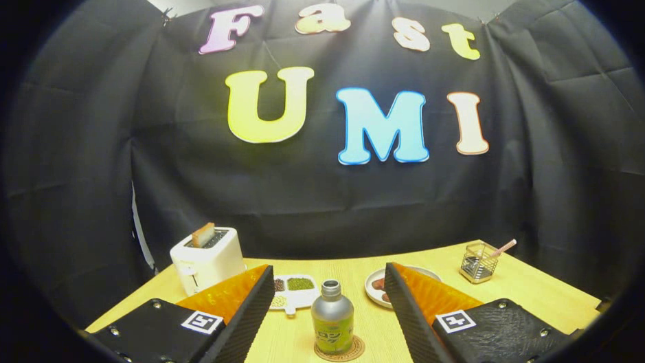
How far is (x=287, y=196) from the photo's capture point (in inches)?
29.13

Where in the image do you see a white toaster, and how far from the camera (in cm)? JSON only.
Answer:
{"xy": [207, 259], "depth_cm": 39.1}

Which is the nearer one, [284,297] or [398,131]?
[284,297]

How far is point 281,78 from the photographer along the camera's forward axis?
71.6 centimetres

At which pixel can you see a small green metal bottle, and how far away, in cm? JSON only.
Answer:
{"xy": [332, 319], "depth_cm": 23.4}

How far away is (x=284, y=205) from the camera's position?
741mm

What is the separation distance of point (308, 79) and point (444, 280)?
0.843 m

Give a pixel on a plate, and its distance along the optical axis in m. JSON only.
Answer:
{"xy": [371, 291], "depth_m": 0.467}

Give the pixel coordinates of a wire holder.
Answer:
[479,262]

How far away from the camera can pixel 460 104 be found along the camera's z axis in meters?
0.746

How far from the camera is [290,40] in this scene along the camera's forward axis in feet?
2.336

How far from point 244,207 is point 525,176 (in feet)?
4.115

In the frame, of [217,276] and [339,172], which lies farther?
[339,172]

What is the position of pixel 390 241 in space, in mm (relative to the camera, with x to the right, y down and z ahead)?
(248, 254, 774)

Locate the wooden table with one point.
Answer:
[291, 362]

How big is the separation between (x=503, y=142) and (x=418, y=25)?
0.738m

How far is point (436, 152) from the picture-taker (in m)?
0.762

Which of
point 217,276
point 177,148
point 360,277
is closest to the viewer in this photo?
point 217,276

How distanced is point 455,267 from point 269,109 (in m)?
0.829

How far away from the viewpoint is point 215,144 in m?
0.711

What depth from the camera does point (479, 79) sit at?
0.751 m

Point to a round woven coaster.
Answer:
(355, 350)

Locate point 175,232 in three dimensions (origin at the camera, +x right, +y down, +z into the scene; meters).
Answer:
(-0.580, 0.230, 0.729)
